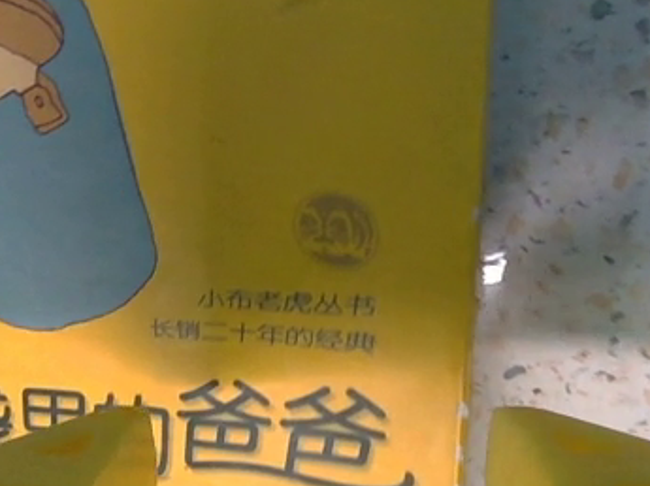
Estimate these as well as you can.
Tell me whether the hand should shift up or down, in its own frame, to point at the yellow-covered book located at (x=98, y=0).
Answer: up
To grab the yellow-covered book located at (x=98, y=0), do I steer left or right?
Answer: left
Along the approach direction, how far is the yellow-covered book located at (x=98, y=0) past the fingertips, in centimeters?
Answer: 1.6
